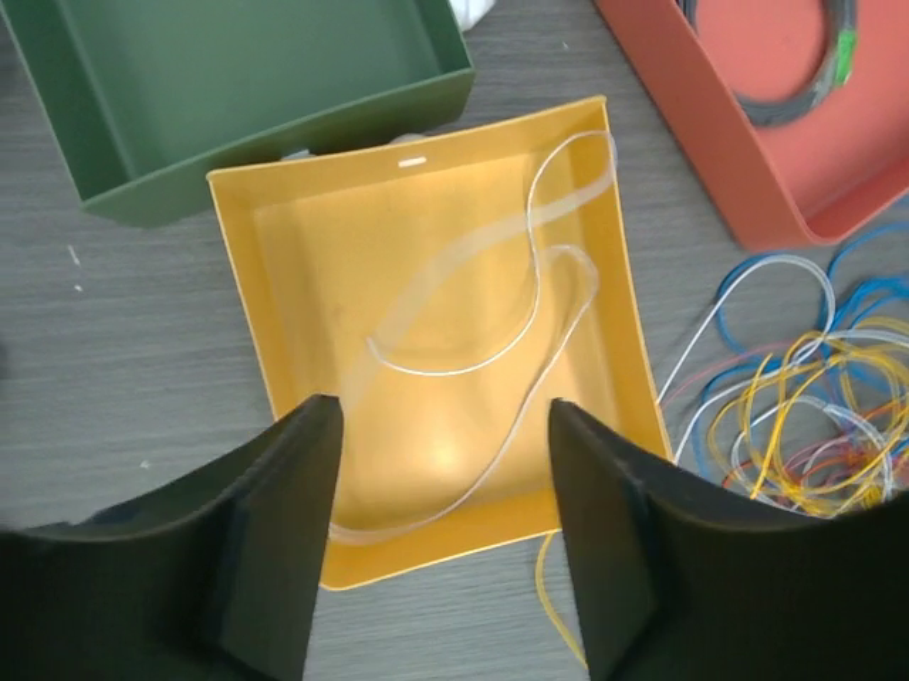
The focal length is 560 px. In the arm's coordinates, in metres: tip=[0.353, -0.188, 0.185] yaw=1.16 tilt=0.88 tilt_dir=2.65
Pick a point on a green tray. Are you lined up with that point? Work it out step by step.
Green tray: at (162, 92)
Spot straight below the gripper: (418, 376)
Gap right in the image ≈ -0.136 m
Gap up in the image ≈ 0.152 m
Image right, in the arm's axes = (cos(yaw), sin(yaw)) = (cos(1.16), sin(1.16)) = (0.399, 0.917)
Image up, in the arm's axes = (-sin(yaw), cos(yaw)) = (-0.917, 0.399)
Move = gap right * image right + gap up * image up = -0.136 * (0.399, 0.917) + 0.152 * (-0.917, 0.399) = (-0.194, -0.064) m
New position = tip + move = (0.353, -0.188) + (-0.194, -0.064) = (0.159, -0.252) m
Distance to move = sqrt((-0.194)^2 + (-0.064)^2) = 0.204 m
Lined up (within 0.02 m)? 0.204 >= 0.02, so no
